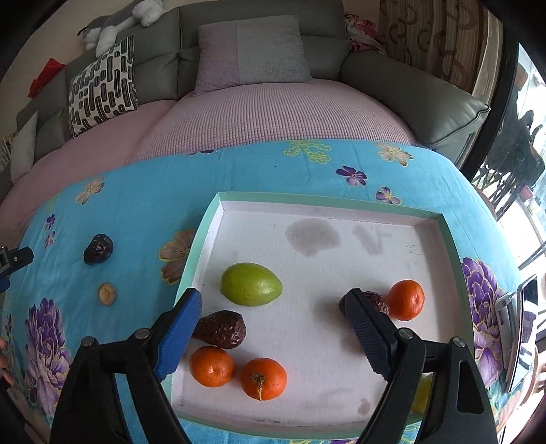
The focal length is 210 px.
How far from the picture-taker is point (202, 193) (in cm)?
28.0

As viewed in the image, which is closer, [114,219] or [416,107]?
[114,219]

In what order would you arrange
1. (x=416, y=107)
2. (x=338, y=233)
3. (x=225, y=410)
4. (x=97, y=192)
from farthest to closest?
1. (x=416, y=107)
2. (x=97, y=192)
3. (x=338, y=233)
4. (x=225, y=410)

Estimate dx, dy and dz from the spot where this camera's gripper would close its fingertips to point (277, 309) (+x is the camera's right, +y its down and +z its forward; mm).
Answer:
(4, 33, 57)

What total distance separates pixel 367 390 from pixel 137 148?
2.084 feet

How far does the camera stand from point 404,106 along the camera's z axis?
42.5cm

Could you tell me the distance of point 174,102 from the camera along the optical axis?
711 mm

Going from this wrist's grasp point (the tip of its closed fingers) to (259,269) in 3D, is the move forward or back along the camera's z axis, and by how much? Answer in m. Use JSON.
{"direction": "forward", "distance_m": 0.045}

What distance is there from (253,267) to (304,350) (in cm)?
8.8

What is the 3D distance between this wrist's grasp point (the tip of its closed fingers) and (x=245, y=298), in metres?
0.046

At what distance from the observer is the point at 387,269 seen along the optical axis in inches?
8.00

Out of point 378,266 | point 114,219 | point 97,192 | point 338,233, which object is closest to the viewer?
point 378,266

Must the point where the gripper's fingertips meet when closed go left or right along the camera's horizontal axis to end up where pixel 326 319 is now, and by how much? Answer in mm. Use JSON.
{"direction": "right", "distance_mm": 49}

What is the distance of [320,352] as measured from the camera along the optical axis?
0.528ft

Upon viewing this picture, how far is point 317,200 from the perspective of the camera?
0.756 ft

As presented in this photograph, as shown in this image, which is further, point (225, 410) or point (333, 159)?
point (333, 159)

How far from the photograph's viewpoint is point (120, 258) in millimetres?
223

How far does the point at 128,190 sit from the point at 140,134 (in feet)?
1.153

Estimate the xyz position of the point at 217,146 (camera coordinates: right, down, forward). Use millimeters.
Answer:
(-111, -180, 389)

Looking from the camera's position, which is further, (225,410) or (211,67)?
(211,67)

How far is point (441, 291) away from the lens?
18.0cm

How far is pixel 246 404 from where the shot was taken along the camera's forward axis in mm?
135

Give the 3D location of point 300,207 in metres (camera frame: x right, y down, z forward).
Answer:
(0.033, -0.032, 0.240)

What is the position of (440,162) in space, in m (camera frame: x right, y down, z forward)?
(0.372, -0.161, 0.330)

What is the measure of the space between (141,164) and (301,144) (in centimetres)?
30.9

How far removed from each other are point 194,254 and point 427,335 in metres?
0.258

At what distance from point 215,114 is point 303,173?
0.305 metres
